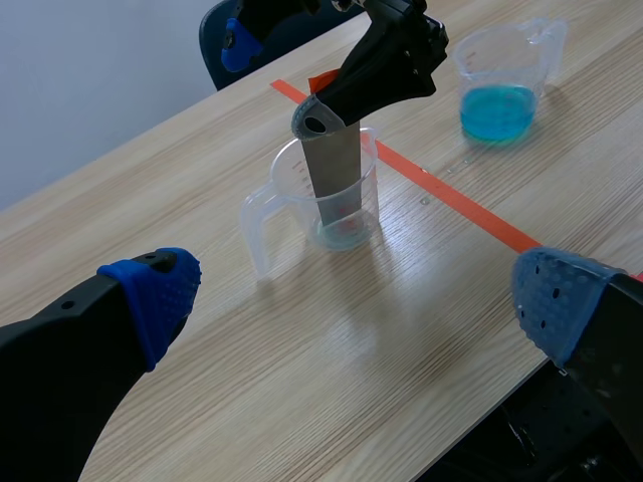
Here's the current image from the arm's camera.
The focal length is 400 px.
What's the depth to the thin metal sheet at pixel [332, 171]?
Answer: 30.1cm
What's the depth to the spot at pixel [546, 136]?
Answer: 41.6cm
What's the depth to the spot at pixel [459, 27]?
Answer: 60.2cm
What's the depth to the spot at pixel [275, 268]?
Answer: 39.3cm
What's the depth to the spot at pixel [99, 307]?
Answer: 7.8cm
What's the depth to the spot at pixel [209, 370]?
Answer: 34.3cm
